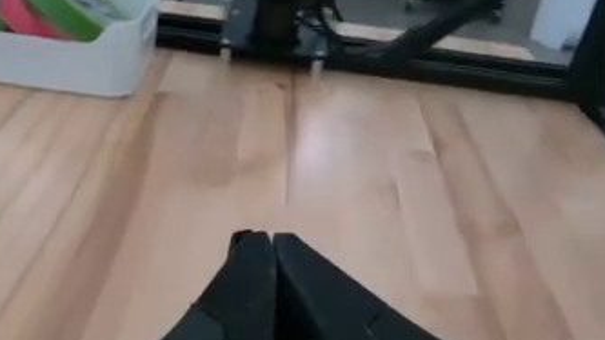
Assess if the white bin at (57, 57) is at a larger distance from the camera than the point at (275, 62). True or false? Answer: false
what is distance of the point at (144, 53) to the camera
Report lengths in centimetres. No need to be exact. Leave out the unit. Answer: 59
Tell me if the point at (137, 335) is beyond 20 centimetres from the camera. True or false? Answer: true
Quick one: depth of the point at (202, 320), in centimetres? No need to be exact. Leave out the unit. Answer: 7
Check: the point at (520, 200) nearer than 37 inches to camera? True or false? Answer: true
